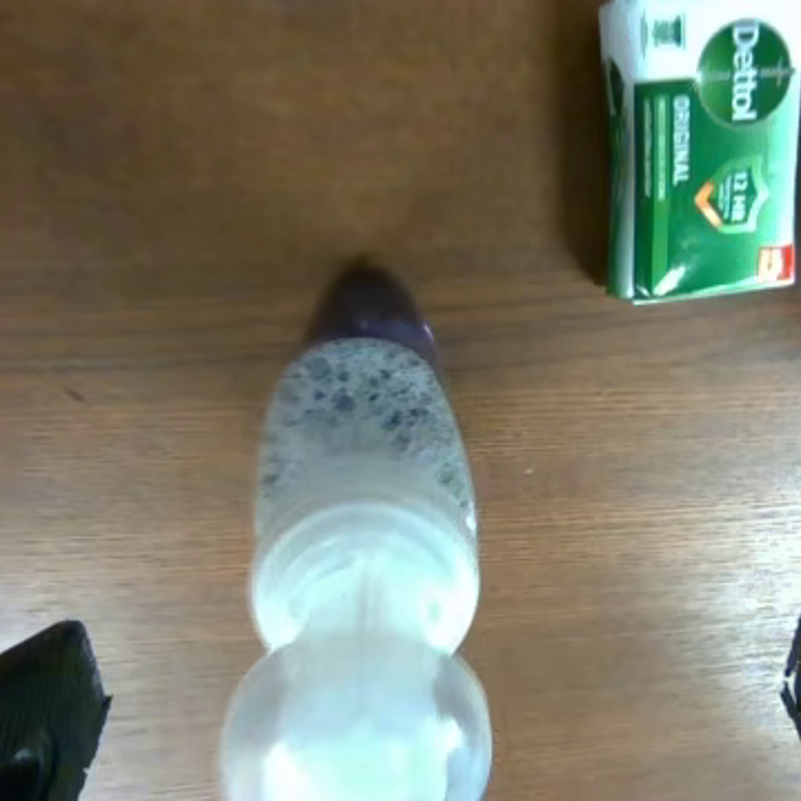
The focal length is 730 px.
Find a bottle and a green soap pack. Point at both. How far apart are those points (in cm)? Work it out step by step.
Bottle: at (359, 722), depth ≈ 8.9 cm
Green soap pack: at (701, 54), depth ≈ 19.8 cm
Offset across the image ≈ 15.8 cm
Depth offset = 19.8 - 8.9 = 10.9 cm
Straight-line distance = sqrt(offset across the image^2 + depth offset^2) = sqrt(15.8^2 + 10.9^2) = 19.2 cm
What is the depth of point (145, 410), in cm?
24.4
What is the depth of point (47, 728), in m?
0.083
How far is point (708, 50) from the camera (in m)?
0.198
